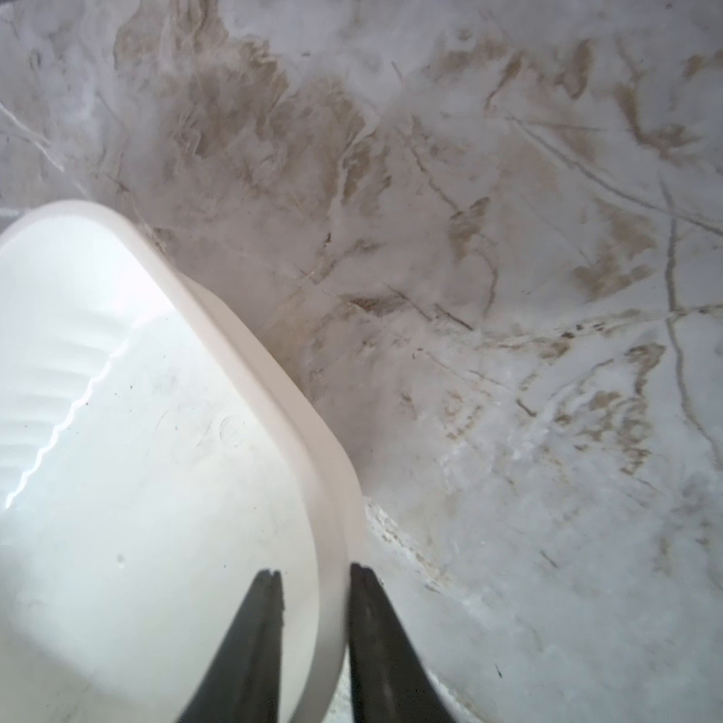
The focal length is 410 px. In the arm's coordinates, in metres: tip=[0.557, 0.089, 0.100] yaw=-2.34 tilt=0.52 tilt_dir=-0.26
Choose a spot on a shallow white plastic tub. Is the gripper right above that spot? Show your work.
Shallow white plastic tub: pixel (97, 458)
Spot straight below the gripper: (369, 486)
Offset right in the picture ≈ -0.117 m
Offset up in the picture ≈ 0.008 m
Picture right, in the arm's axes = (cos(yaw), sin(yaw)) = (cos(-2.34), sin(-2.34)) = (-0.696, -0.718)
Picture up, in the arm's axes = (-sin(yaw), cos(yaw)) = (0.718, -0.696)
Move = offset right · picture right + offset up · picture up = -0.117 · (-0.696, -0.718) + 0.008 · (0.718, -0.696) = (0.087, 0.078) m
New position = tip + move = (0.557, 0.089) + (0.087, 0.078) = (0.644, 0.167) m
Distance to move = √(0.087² + 0.078²) = 0.117 m
Lined up (within 0.02 m)? 0.117 ≥ 0.02, so no
